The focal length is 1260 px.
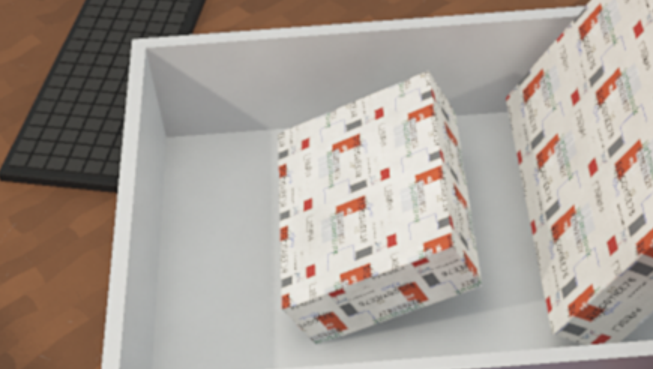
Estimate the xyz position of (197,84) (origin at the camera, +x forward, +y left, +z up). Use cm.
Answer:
(121.8, 12.4, 9.5)

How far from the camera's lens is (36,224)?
1.202 metres

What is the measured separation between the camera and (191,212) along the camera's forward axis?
3.921 ft

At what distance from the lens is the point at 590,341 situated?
1038 mm

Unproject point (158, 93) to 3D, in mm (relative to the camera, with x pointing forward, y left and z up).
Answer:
(1224, 162, 87)

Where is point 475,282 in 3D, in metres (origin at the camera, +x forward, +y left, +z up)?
(1.024, -0.122, -0.080)

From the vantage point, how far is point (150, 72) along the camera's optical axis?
1203mm

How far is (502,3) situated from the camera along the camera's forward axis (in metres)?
1.381

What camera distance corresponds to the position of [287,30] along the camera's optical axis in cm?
118.6

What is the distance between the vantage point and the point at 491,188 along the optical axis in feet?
3.905

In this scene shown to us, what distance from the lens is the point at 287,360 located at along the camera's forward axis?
3.508 feet

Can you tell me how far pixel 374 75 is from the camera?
1218 millimetres
